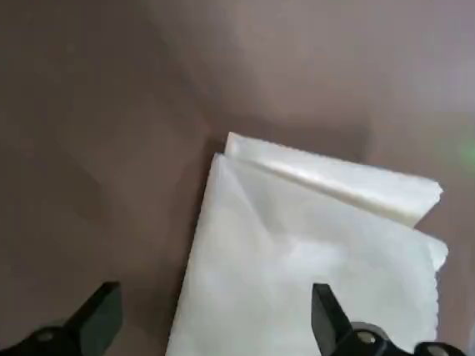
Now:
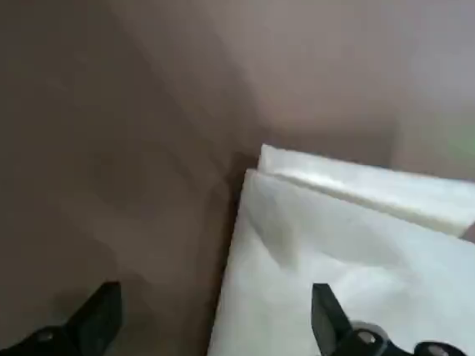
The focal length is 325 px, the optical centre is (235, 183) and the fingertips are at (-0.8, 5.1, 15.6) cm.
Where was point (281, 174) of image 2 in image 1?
[246, 160]
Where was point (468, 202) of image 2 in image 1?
[420, 194]
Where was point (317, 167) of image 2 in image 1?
[280, 155]
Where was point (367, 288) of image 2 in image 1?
[313, 261]
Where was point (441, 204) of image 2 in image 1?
[392, 194]
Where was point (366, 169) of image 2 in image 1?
[325, 160]
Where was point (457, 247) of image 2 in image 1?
[403, 233]
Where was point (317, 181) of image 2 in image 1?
[279, 167]
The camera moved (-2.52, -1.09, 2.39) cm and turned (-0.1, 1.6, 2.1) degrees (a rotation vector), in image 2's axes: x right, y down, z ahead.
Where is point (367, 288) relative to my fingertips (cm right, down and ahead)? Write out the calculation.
In image 1: (313, 261)
Lens distortion: small
With the camera's turn undone = (313, 261) rotated by (0.1, -1.6, -2.1) degrees = (306, 257)
Shift in x = 306 - 367 = -61 px
Pixels from centre = 306 - 235 = 71 px
Depth = (focal length × move right - pixels from centre × move ahead) / shift = (325 × (-2.52) - 71 × 2.39) / (-61) = (-819 - 169.69) / (-61) = -988.69 / (-61) = 16.2 cm
Right of the camera = (x - centre x) × depth / focal length = (367 - 235) × 16.2 / 325 = 6.6 cm
Down from the camera = (y - centre y) × depth / focal length = (288 - 183) × 16.2 / 325 = 5.2 cm
Offset = (right, down, depth) - fingertips = (6.6, 5.2, 16.2) - (-0.8, 5.1, 15.6) = (7.4, 0.1, 0.6) cm
Between the fingers? no
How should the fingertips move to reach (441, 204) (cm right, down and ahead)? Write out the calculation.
In image 1: (392, 194)
Lens distortion: small
With the camera's turn undone = (392, 194) rotated by (0.1, -1.6, -2.1) degrees = (381, 188)
Shift in x = 381 - 441 = -60 px
Pixels from centre = 381 - 235 = 146 px
Depth = (focal length × move right - pixels from centre × move ahead) / shift = (325 × (-2.52) - 146 × 2.39) / (-60) = (-819 - 348.94) / (-60) = -1167.94 / (-60) = 19.5 cm
Right of the camera = (x - centre x) × depth / focal length = (441 - 235) × 19.5 / 325 = 12.4 cm
Down from the camera = (y - centre y) × depth / focal length = (204 - 183) × 19.5 / 325 = 1.3 cm
Offset = (right, down, depth) - fingertips = (12.4, 1.3, 19.5) - (-0.8, 5.1, 15.6) = (13.2, -3.8, 3.9) cm
Between the fingers? no
